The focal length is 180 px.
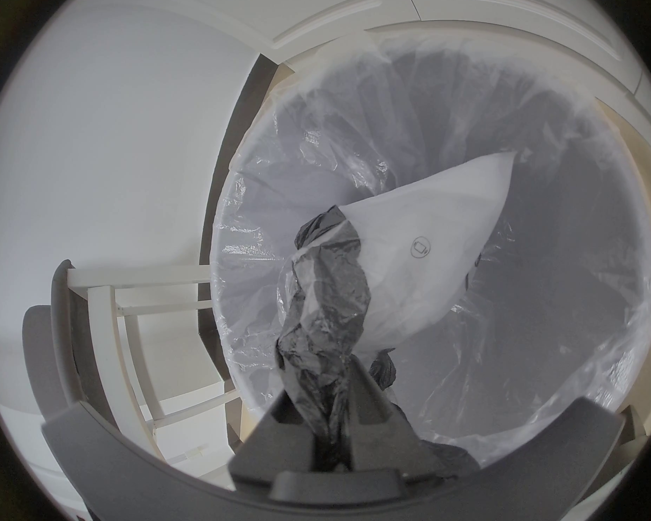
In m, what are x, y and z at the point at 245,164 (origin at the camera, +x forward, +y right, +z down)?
(0.099, -0.049, -0.059)

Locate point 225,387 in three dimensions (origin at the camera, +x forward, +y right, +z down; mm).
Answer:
(579, -399, 504)

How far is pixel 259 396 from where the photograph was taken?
0.111 meters

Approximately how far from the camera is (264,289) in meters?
0.144

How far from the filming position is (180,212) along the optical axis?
1.667 ft

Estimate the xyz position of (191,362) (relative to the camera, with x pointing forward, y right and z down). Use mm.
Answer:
(568, -536, 405)

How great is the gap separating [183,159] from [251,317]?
624 mm

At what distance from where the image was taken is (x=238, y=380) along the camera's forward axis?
4.47 inches

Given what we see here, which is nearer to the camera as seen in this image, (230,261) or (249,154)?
(249,154)

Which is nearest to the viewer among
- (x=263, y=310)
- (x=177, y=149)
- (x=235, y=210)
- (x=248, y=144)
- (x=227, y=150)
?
(x=248, y=144)

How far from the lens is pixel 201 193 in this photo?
539 millimetres

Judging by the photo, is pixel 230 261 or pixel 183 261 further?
pixel 183 261

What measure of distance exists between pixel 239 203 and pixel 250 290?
6.7 cm

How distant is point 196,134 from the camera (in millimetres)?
436

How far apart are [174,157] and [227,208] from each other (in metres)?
0.586

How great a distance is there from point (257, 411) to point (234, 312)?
0.077 metres

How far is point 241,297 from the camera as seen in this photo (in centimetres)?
13.6

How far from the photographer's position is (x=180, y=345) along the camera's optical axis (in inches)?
24.02

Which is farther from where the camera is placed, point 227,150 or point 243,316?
point 227,150

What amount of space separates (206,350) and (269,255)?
793 millimetres

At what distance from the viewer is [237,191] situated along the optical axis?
0.357ft

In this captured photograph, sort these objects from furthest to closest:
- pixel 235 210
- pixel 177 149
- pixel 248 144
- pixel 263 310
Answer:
pixel 177 149, pixel 263 310, pixel 235 210, pixel 248 144
